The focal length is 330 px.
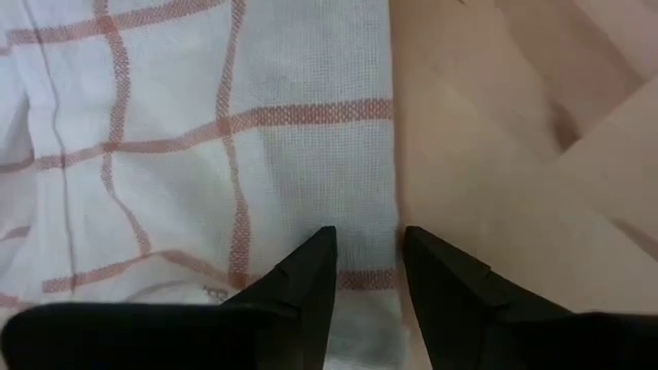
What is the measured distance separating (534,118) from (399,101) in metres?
0.04

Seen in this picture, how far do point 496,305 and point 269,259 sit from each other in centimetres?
8.0

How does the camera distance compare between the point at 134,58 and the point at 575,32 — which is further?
the point at 134,58

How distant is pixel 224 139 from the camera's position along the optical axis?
0.12 meters

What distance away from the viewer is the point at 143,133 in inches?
5.33

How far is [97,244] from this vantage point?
0.14m

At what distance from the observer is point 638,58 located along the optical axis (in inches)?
3.43

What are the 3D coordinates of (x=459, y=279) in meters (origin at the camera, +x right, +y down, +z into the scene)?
(0.027, 0.019, 0.069)

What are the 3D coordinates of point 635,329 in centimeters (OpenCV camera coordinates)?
(3.1, 1.4, 3.3)

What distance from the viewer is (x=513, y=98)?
0.10 metres

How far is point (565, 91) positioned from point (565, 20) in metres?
0.02

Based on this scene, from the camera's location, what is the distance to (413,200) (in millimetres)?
112

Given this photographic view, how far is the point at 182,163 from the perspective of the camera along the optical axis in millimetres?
130

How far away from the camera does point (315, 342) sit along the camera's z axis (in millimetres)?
70

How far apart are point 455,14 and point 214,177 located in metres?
0.10

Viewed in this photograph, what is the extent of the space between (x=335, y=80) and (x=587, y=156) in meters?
0.08

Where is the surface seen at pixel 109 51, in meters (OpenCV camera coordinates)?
(-0.093, -0.057, 0.137)

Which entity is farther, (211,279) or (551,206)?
(211,279)

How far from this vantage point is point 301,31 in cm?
11.2

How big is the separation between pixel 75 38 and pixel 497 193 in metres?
0.18
